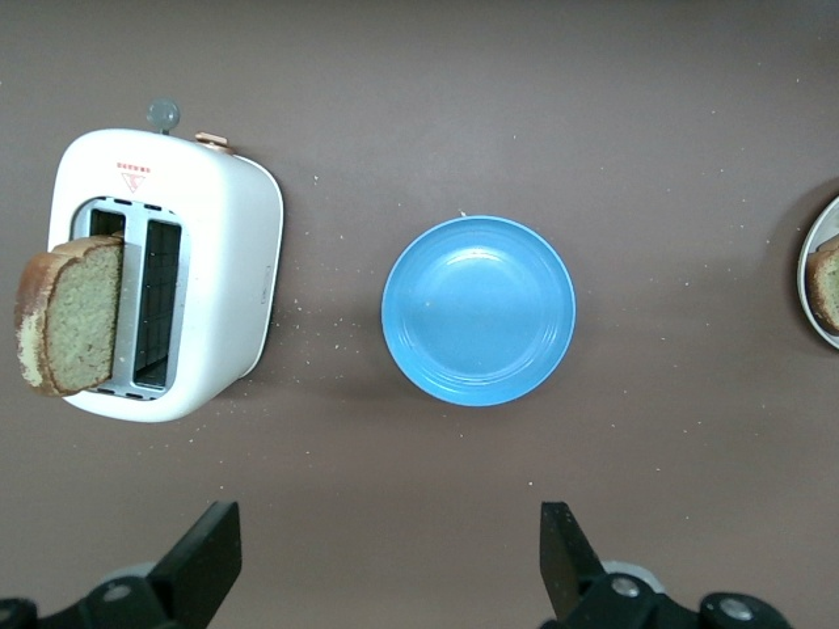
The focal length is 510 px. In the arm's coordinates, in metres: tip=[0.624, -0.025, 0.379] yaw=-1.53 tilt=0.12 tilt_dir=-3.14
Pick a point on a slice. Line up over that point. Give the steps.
Slice: pixel (68, 291)
Going straight down, the gripper lands at: (415, 306)
Error right in the picture ≈ -0.219 m
Error up in the picture ≈ 0.050 m
Picture right, in the arm's axes = (cos(yaw), sin(yaw)) = (cos(-1.53), sin(-1.53)) = (0.041, -0.999)
Picture up, in the arm's axes = (-sin(yaw), cos(yaw)) = (0.999, 0.041)
Move = error right · picture right + error up · picture up = -0.219 · (0.041, -0.999) + 0.050 · (0.999, 0.041) = (0.041, 0.221) m
New position = tip + move = (0.624, -0.025) + (0.041, 0.221) = (0.665, 0.196) m
Length of the move = √(0.041² + 0.221²) = 0.225 m
Already lined up (within 0.02 m)? 0.225 ≥ 0.02, so no
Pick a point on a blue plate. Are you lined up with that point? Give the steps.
Blue plate: pixel (479, 307)
Going straight down, the gripper lands at: (415, 306)
Error right in the picture ≈ 0.066 m
Error up in the picture ≈ -0.003 m
Picture right, in the arm's axes = (cos(yaw), sin(yaw)) = (cos(-1.53), sin(-1.53)) = (0.041, -0.999)
Picture up, in the arm's axes = (-sin(yaw), cos(yaw)) = (0.999, 0.041)
Move = error right · picture right + error up · picture up = 0.066 · (0.041, -0.999) + (-0.003) · (0.999, 0.041) = (0.000, -0.066) m
New position = tip + move = (0.624, -0.025) + (0.000, -0.066) = (0.624, -0.091) m
Length of the move = √(0.000² + (-0.066)²) = 0.066 m
Lined up (within 0.02 m)? 0.066 ≥ 0.02, so no
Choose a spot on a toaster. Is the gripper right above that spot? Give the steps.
Toaster: pixel (197, 209)
Going straight down, the gripper lands at: (415, 306)
Error right in the picture ≈ -0.153 m
Error up in the picture ≈ 0.101 m
Picture right, in the arm's axes = (cos(yaw), sin(yaw)) = (cos(-1.53), sin(-1.53)) = (0.041, -0.999)
Picture up, in the arm's axes = (-sin(yaw), cos(yaw)) = (0.999, 0.041)
Move = error right · picture right + error up · picture up = -0.153 · (0.041, -0.999) + 0.101 · (0.999, 0.041) = (0.095, 0.157) m
New position = tip + move = (0.624, -0.025) + (0.095, 0.157) = (0.719, 0.132) m
Length of the move = √(0.095² + 0.157²) = 0.184 m
Lined up (within 0.02 m)? 0.184 ≥ 0.02, so no
